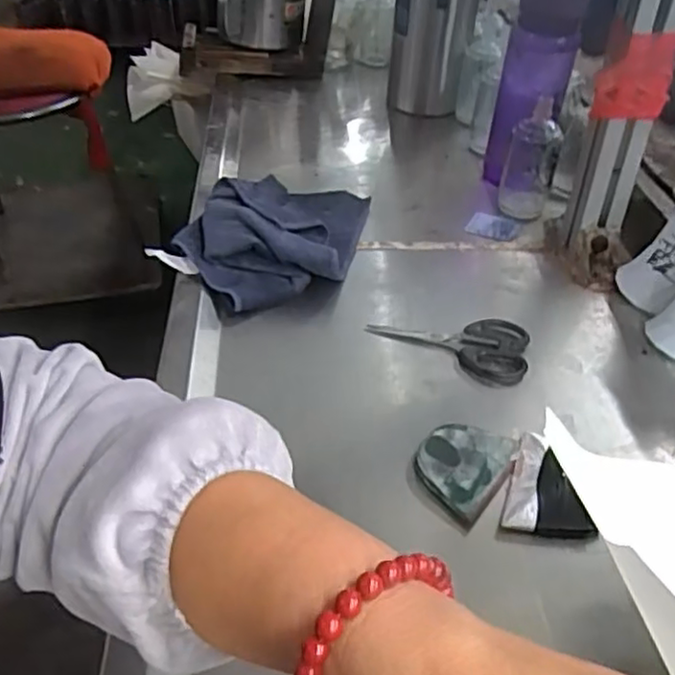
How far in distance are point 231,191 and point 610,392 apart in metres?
0.397

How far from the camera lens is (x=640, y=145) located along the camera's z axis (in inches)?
24.28

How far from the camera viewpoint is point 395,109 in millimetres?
949

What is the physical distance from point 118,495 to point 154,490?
12mm

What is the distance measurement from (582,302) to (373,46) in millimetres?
653

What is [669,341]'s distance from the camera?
1.884ft

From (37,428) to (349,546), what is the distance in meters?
0.142

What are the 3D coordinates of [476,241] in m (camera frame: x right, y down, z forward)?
(0.143, -0.099, 0.709)

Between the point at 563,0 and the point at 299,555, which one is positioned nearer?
the point at 299,555

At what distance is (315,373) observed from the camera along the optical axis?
0.555 meters

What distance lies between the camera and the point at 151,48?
2.185 m

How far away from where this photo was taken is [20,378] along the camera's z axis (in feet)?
0.938

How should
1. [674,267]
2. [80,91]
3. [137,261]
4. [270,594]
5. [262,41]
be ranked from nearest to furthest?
[270,594] < [674,267] < [262,41] < [80,91] < [137,261]

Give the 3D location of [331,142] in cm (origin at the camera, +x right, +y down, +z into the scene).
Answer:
(-0.8, -24.8, 87.7)

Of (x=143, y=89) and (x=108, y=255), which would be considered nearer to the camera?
(x=108, y=255)

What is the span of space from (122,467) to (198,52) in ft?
2.956

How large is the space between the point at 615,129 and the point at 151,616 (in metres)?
0.543

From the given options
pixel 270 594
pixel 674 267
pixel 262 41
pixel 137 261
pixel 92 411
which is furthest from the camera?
pixel 137 261

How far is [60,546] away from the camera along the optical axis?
250 millimetres

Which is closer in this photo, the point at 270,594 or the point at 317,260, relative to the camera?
the point at 270,594

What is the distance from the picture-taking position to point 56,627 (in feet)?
3.191

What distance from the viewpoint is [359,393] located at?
0.540 m

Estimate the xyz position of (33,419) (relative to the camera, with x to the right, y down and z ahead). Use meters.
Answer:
(-0.123, 0.033, 0.280)
